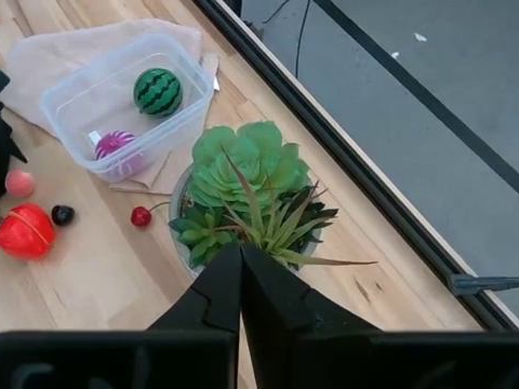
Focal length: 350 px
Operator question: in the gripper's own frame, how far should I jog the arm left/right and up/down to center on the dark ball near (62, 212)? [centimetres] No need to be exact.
18cm to the left, 10cm down
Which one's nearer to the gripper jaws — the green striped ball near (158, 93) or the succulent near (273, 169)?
the succulent
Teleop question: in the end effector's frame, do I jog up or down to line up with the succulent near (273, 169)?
down
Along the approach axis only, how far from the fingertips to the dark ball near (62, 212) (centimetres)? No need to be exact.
about 28cm
